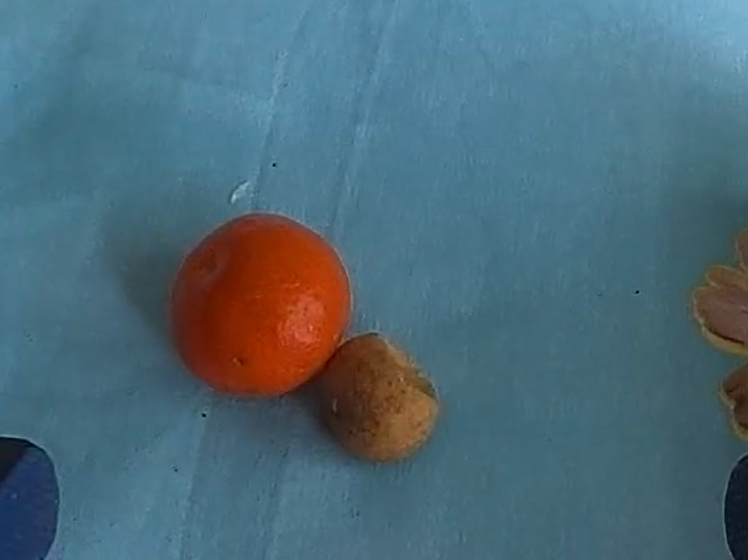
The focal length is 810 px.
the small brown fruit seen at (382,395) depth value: 161 mm
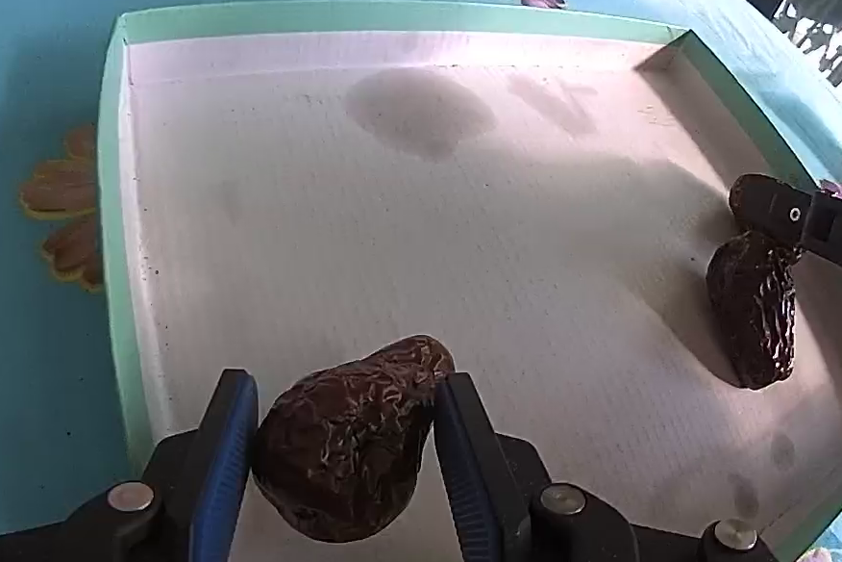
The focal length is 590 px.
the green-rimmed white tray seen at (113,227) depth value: 139 mm
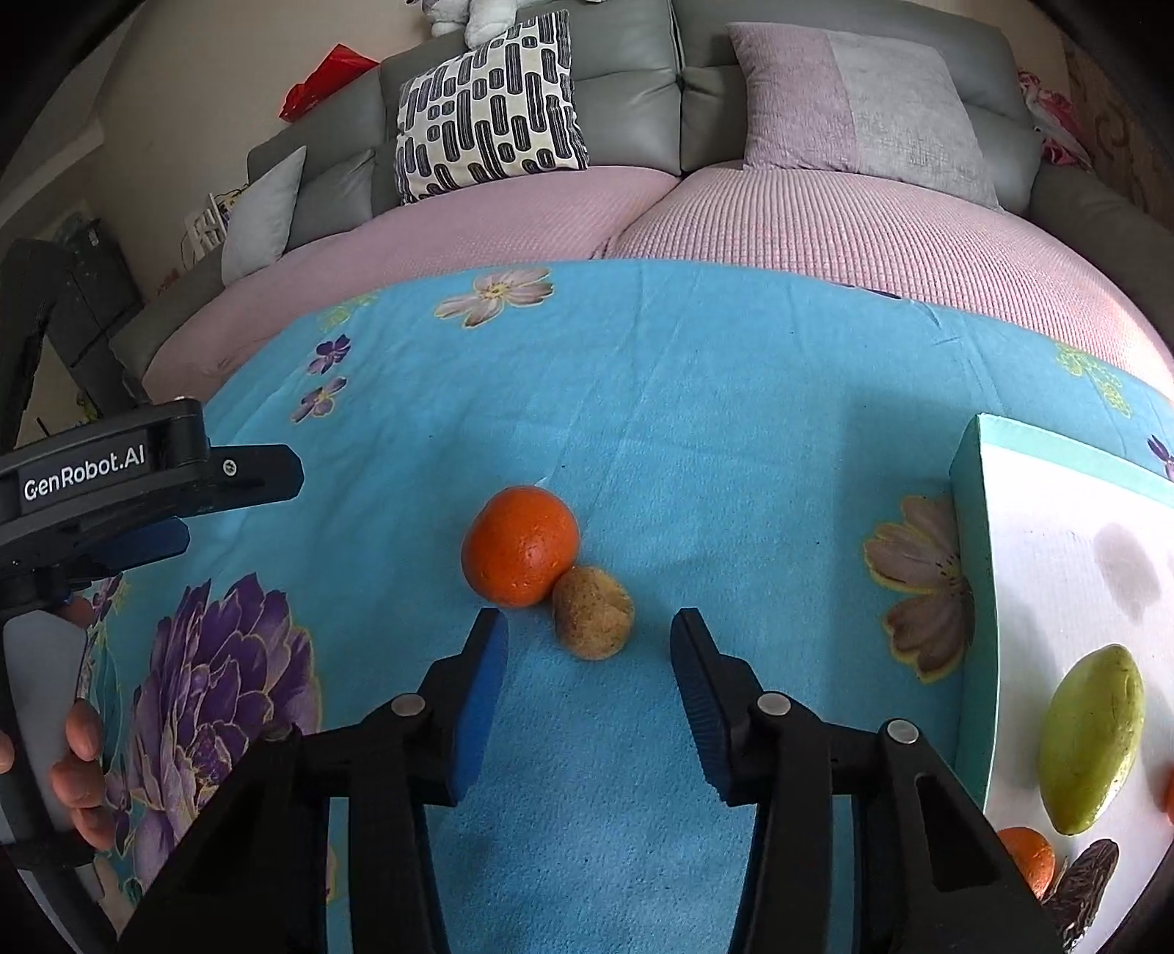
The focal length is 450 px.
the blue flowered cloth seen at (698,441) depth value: 172 mm
